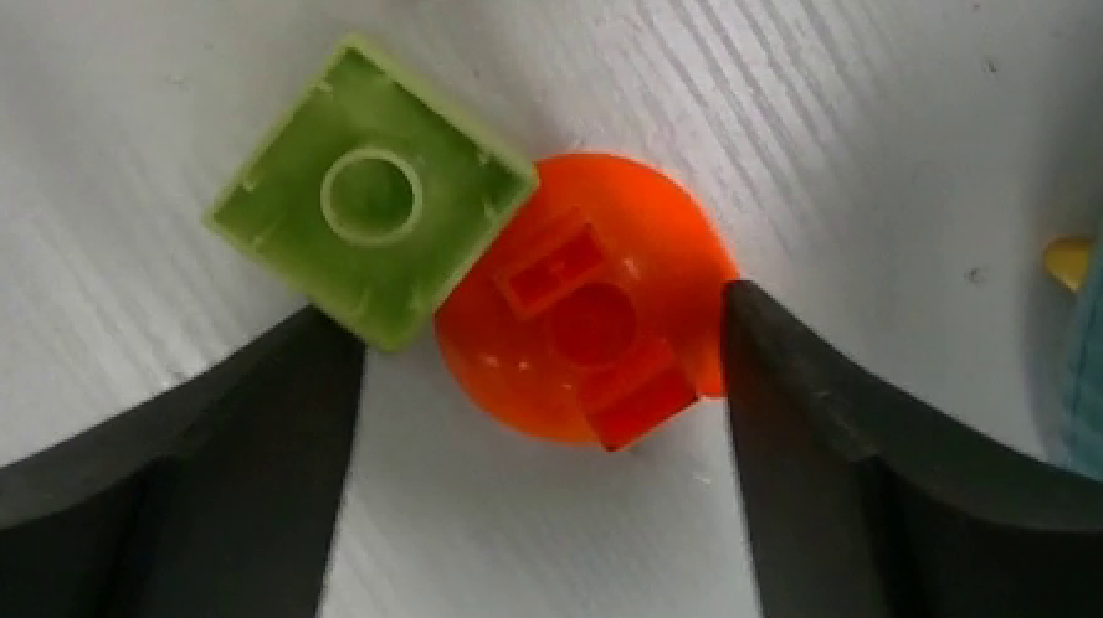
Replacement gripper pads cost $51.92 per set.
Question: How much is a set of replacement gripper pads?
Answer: A set of replacement gripper pads costs $51.92.

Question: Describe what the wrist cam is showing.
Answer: Two dark gripper fingers are around a round orange plastic piece, with a square green toy brick lying upside down next to it on a pale surface.

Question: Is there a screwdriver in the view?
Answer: No, there's no screwdriver in view.

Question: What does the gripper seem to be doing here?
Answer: Picking up toy building pieces

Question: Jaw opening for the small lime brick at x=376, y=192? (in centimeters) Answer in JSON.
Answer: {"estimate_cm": 3.1}

